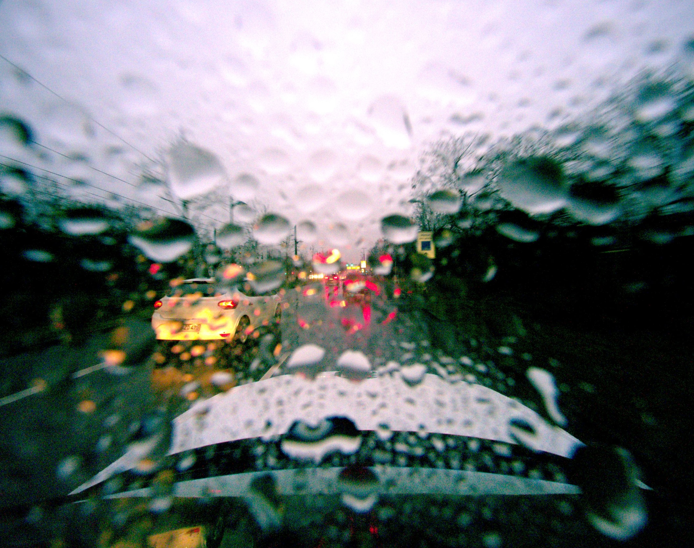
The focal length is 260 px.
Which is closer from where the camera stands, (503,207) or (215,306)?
(215,306)

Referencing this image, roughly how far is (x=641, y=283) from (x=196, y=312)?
9.25 meters

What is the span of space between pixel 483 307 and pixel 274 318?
7.05m

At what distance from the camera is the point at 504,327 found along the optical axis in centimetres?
595

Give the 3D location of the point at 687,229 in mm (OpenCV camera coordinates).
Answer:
(8756, -1115, 6772)

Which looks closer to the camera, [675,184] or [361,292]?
[675,184]

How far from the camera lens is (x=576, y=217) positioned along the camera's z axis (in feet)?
34.9

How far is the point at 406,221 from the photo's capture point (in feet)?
54.8

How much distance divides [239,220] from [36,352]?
16.3 metres

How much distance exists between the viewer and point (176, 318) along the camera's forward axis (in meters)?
4.44

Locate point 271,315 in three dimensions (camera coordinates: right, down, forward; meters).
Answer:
(-2.28, 1.20, 7.40)

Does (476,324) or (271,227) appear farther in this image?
(271,227)

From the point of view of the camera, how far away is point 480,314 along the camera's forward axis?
26.4 ft

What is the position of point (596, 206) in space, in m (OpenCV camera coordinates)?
(9.22, -2.45, 9.77)

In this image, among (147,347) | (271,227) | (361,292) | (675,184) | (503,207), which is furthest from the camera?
(271,227)

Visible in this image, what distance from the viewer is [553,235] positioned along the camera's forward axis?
11754 millimetres

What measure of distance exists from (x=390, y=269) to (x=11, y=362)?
49.7ft

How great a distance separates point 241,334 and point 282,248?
2744 cm

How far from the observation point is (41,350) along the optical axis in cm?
536

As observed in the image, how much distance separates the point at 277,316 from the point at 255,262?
1528cm

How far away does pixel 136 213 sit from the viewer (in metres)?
22.4

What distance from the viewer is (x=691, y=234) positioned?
6765mm

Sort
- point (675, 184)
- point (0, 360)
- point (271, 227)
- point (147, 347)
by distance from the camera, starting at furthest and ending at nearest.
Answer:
1. point (271, 227)
2. point (675, 184)
3. point (0, 360)
4. point (147, 347)
